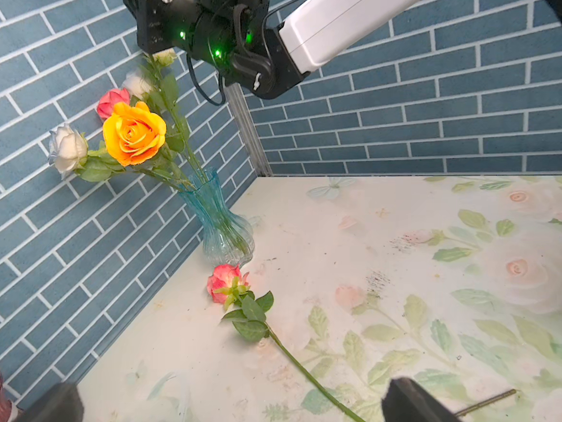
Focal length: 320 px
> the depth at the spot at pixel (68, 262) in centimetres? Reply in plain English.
Looks like 55.2 centimeters.
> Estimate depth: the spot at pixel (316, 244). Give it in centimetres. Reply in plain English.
Depth: 64.9 centimeters.
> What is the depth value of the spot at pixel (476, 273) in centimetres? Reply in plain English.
The spot at pixel (476, 273) sits about 50.7 centimeters away.
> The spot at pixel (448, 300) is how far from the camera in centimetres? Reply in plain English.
48.8 centimeters, roughly.
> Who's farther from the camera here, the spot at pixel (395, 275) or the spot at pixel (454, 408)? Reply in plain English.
The spot at pixel (395, 275) is the more distant one.
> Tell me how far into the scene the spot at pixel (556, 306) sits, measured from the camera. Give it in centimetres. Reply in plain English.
Close to 44.8 centimeters.
